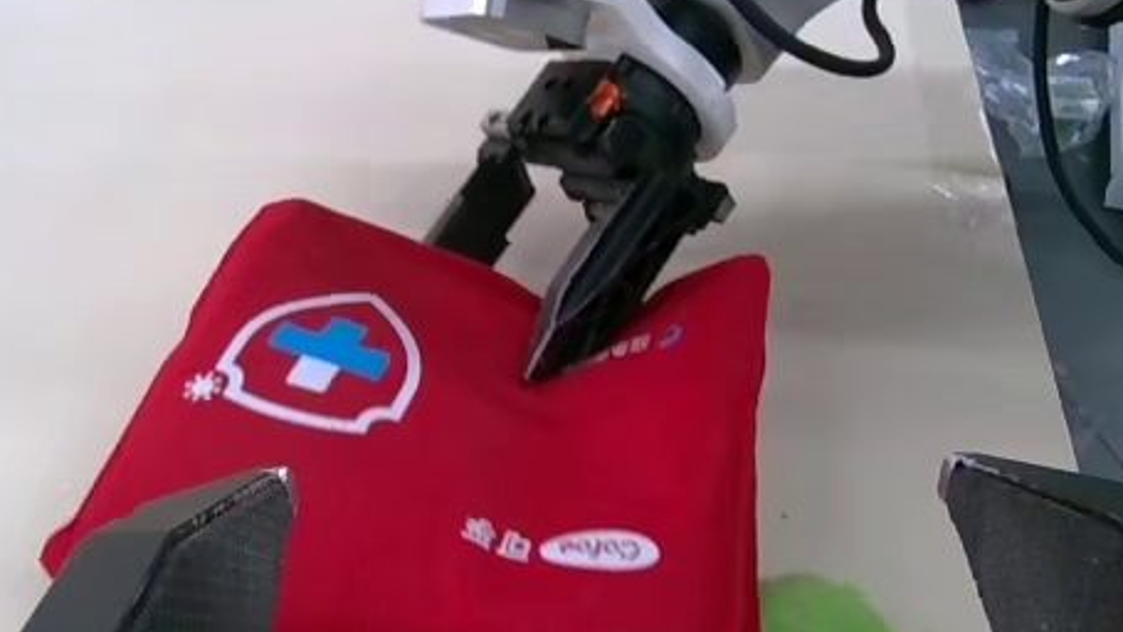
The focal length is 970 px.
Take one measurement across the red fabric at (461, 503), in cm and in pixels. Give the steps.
Physical size: about 16.4 cm
Endpoints: (109, 460), (753, 539)
Apparent size = sqrt((753 - 109)^2 + (539 - 460)^2) = 649 px
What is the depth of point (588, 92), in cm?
29.7
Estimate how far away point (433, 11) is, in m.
0.274
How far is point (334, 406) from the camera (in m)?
0.260
